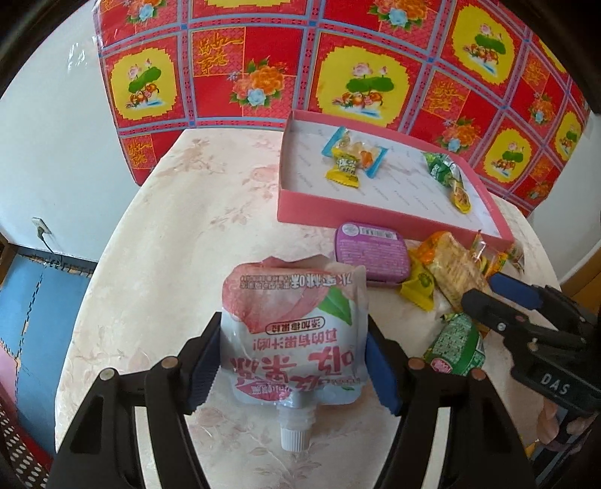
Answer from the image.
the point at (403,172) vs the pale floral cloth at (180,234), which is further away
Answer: The point at (403,172)
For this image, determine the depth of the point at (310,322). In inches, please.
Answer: Approximately 3.8 in
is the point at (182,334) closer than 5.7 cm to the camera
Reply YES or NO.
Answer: NO
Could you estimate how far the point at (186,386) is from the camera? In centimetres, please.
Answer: Approximately 6.4 cm
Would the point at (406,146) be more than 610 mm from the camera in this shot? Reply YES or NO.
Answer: NO
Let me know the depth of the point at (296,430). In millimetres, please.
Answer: Approximately 90 mm
